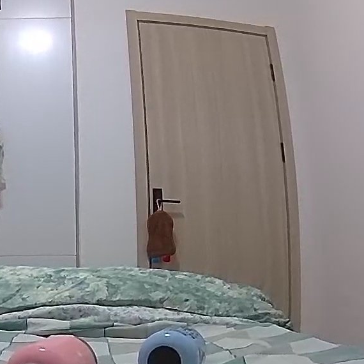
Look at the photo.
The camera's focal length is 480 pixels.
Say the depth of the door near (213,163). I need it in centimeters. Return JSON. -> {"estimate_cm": 267}
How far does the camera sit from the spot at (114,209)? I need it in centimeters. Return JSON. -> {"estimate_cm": 246}
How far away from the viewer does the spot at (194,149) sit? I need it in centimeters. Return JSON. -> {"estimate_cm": 266}
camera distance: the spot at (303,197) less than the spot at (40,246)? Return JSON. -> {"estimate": false}
